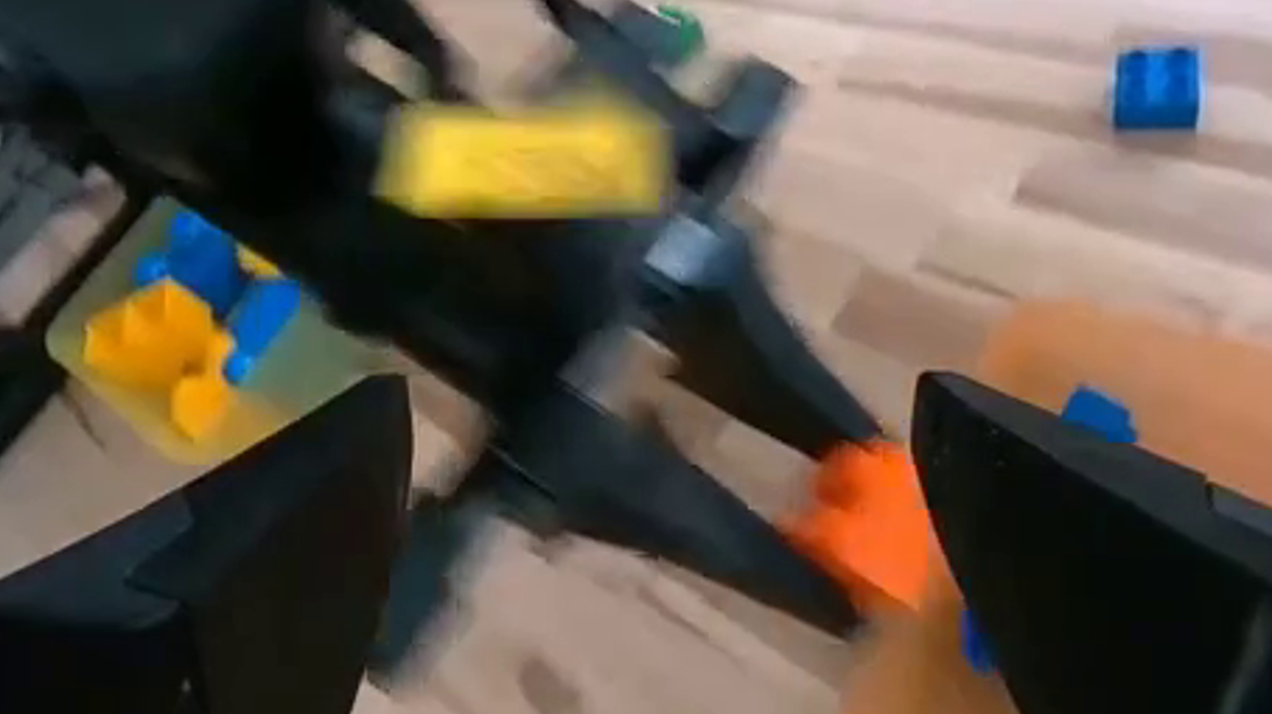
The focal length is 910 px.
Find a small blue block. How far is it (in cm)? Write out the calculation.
Location: (1158, 96)
Opposite edges: (1157, 49), (1157, 127)
Size in the image = 127 - 49 = 78 px
Actual size ~ 3.6 cm
Depth = focal length * actual size / size in the image = 910 * 3.6 / 78 = 42.0 cm
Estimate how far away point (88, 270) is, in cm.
69.8
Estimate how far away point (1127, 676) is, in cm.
7.1
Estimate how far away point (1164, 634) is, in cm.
6.7
